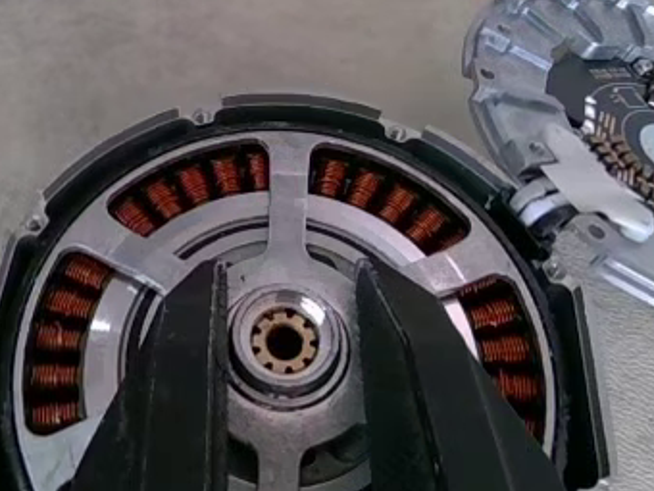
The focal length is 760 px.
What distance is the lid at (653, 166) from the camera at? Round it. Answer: 6 inches
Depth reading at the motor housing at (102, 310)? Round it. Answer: 4 inches
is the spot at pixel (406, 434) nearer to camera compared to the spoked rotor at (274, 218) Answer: Yes
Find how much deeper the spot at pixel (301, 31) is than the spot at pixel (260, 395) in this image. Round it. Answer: 3 inches
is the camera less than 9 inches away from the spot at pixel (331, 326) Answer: Yes
